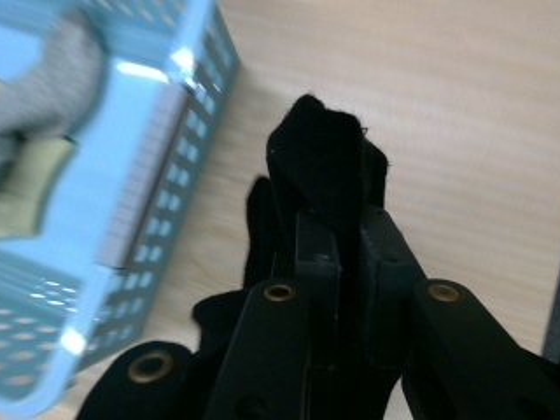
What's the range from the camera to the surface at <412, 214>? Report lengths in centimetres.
About 21.9 centimetres.

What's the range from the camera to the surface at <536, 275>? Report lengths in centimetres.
About 20.4 centimetres.

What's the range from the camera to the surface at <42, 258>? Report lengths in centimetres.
About 24.9 centimetres.

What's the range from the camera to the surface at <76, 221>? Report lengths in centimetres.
About 24.9 centimetres.

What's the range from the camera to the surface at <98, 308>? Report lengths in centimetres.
About 15.4 centimetres.

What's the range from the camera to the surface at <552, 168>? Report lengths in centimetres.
About 20.9 centimetres.

